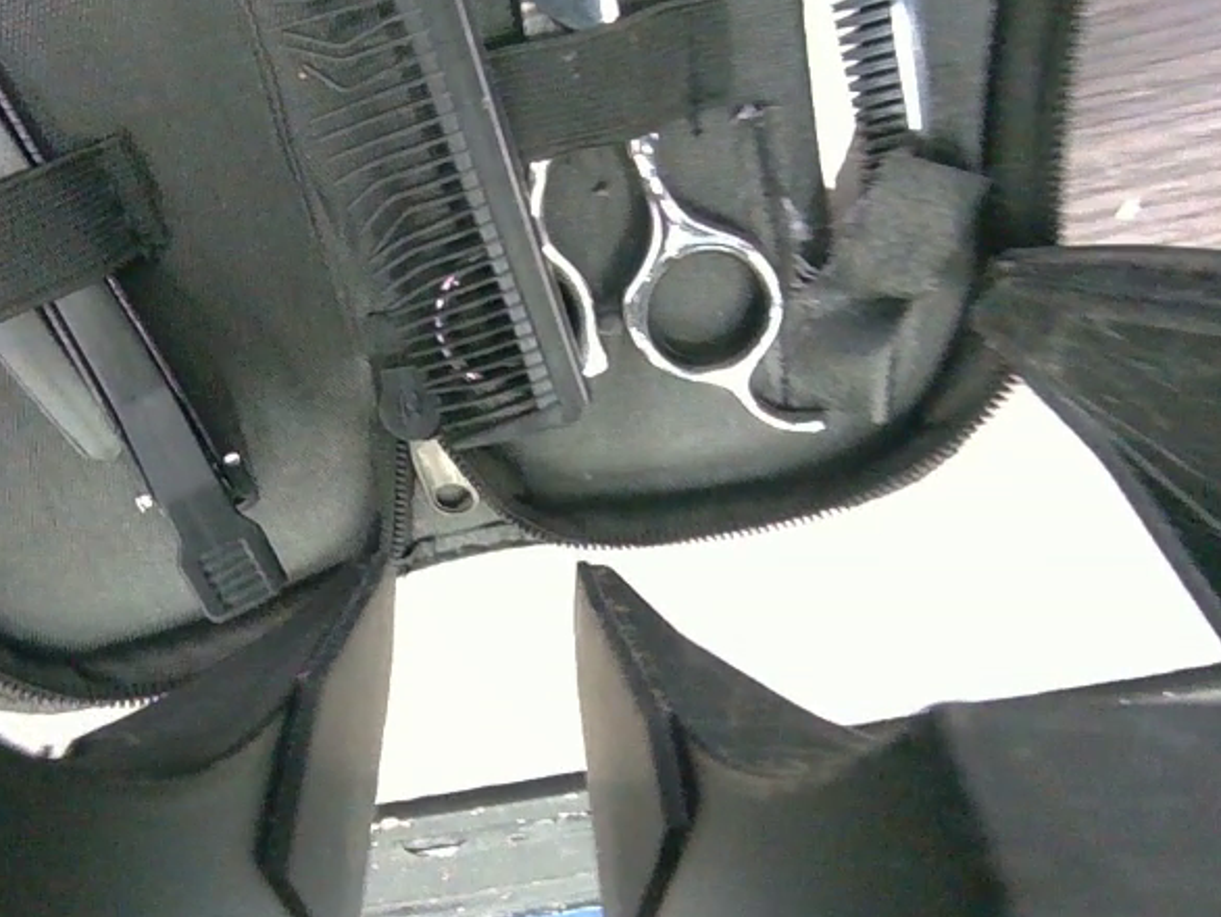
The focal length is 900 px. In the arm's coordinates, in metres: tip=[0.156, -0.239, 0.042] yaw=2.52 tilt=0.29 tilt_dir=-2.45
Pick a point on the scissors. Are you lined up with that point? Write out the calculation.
Scissors: at (559, 13)
Spot straight below the gripper: (469, 504)
Error right in the image ≈ 0.014 m
Error up in the image ≈ 0.082 m
Image right, in the arm's axes = (cos(yaw), sin(yaw)) = (cos(2.52), sin(2.52)) = (-0.813, 0.582)
Image up, in the arm's axes = (-sin(yaw), cos(yaw)) = (-0.582, -0.813)
Move = error right · image right + error up · image up = 0.014 · (-0.813, 0.582) + 0.082 · (-0.582, -0.813) = (-0.059, -0.059) m
Goal = tip + move = (0.156, -0.239) + (-0.059, -0.059) = (0.097, -0.298) m
Distance to move = √((-0.059)² + (-0.059)²) = 0.083 m
Lined up (within 0.02 m)? 0.083 ≥ 0.02, so no
